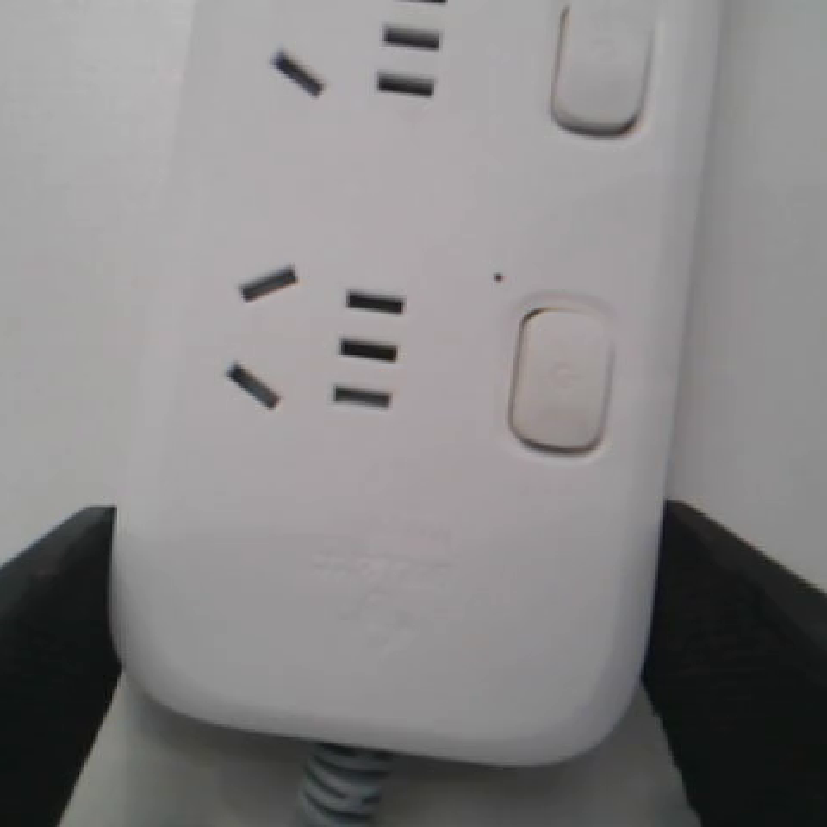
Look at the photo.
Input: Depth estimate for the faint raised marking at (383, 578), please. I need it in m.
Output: 0.109 metres
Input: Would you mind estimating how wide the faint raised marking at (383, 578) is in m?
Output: 0.014 metres
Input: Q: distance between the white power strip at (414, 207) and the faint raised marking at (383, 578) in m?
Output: 0.049 metres
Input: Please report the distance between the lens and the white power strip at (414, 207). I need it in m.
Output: 0.113 metres
